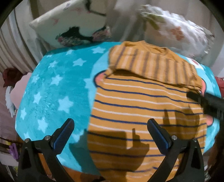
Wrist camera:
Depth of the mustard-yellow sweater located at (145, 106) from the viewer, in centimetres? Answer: 20.7cm
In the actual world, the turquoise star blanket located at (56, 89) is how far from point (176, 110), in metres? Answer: 0.383m
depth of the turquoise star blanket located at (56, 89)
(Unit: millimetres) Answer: 254mm
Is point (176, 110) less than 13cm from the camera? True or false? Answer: false
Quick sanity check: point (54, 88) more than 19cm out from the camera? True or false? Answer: true
